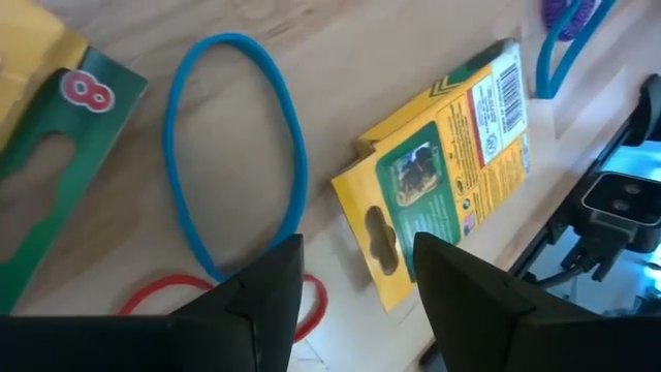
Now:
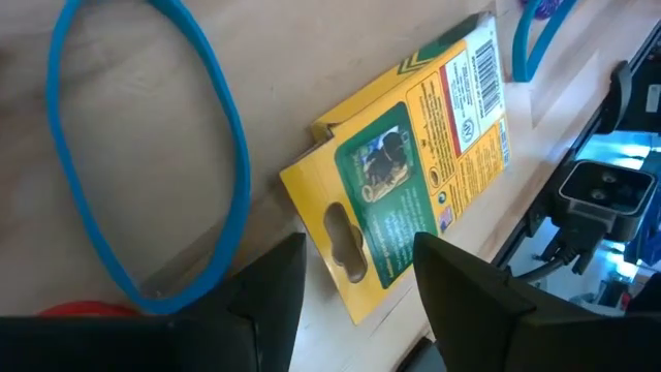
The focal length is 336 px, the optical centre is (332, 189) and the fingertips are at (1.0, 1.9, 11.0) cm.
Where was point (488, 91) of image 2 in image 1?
[511, 109]
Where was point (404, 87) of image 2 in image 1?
[435, 108]
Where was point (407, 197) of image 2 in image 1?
[435, 203]
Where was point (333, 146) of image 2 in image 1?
[374, 159]
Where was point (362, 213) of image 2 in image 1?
[396, 215]
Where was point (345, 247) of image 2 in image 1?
[380, 244]
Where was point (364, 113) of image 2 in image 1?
[400, 131]
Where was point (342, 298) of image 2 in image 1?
[376, 287]
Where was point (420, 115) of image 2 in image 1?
[448, 132]
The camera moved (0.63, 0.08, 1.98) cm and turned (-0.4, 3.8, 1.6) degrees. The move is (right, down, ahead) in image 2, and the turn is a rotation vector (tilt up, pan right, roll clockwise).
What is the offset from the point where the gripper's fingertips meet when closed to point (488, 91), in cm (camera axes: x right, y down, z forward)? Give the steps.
Same point in image 1: (511, 109)
Lens distortion: small
With the camera's turn undone = (511, 109) rotated by (0.4, -3.8, -1.6) degrees = (481, 105)
Disparity in y = 105 − 91 = 14 px
Pixels from centre = 105 − 189 = -84 px
Depth = (focal length × move down − pixels from centre × move ahead) ÷ disparity = (336 × 0.08 − (-84) × 1.98) ÷ 14 = (26.88 − (-166.32)) ÷ 14 = 193.2 ÷ 14 = 13.8 cm
Right of the camera = (x − centre x) × depth ÷ focal length = (488 − 332) × 13.8 ÷ 336 = 6.4 cm
Down from the camera = (y − centre y) × depth ÷ focal length = (91 − 189) × 13.8 ÷ 336 = -4.0 cm
From the fingertips = (right, down, depth) − fingertips = (6.4, -4.0, 13.8) − (1.0, 1.9, 11.0) = (5.4, -5.9, 2.8) cm
Between the fingers? no
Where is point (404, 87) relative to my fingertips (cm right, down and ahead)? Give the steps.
Same point in image 1: (435, 108)
Lens distortion: small
With the camera's turn undone = (435, 108) rotated by (0.4, -3.8, -1.6) degrees = (409, 104)
Disparity in y = 104 − 87 = 17 px
Pixels from centre = 104 − 189 = -85 px
Depth = (focal length × move down − pixels from centre × move ahead) ÷ disparity = (336 × 0.08 − (-85) × 1.98) ÷ 17 = (26.88 − (-168.3)) ÷ 17 = 195.18 ÷ 17 = 11.5 cm
Right of the camera = (x − centre x) × depth ÷ focal length = (404 − 332) × 11.5 ÷ 336 = 2.5 cm
Down from the camera = (y − centre y) × depth ÷ focal length = (87 − 189) × 11.5 ÷ 336 = -3.5 cm
From the fingertips = (right, down, depth) − fingertips = (2.5, -3.5, 11.5) − (1.0, 1.9, 11.0) = (1.5, -5.4, 0.5) cm
Between the fingers? no
